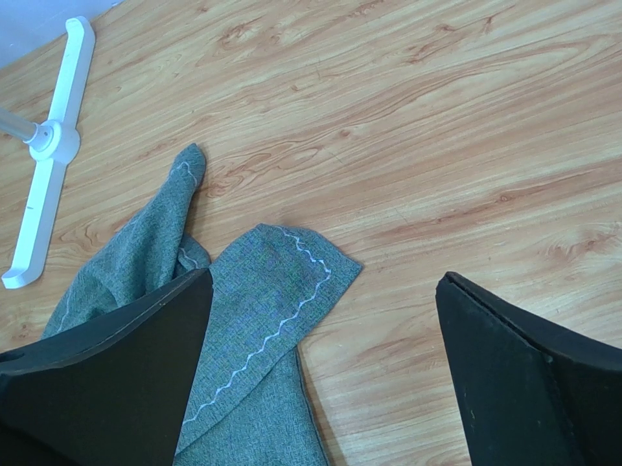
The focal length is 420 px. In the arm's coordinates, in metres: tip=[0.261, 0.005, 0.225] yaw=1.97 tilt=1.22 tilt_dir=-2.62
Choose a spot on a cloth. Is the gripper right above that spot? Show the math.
Cloth: pixel (284, 274)
Spot straight below the gripper: (409, 328)
Offset right in the picture ≈ -0.107 m
Offset up in the picture ≈ 0.050 m
Picture right, in the arm's axes = (cos(yaw), sin(yaw)) = (cos(1.97), sin(1.97)) = (-0.389, 0.921)
Picture up, in the arm's axes = (-sin(yaw), cos(yaw)) = (-0.921, -0.389)
Move = offset right * picture right + offset up * picture up = -0.107 * (-0.389, 0.921) + 0.050 * (-0.921, -0.389) = (-0.004, -0.118) m
Goal = tip + move = (0.261, 0.005) + (-0.004, -0.118) = (0.257, -0.113) m
Distance to move = sqrt((-0.004)^2 + (-0.118)^2) = 0.118 m
Lined up (within 0.02 m)? 0.118 >= 0.02, so no
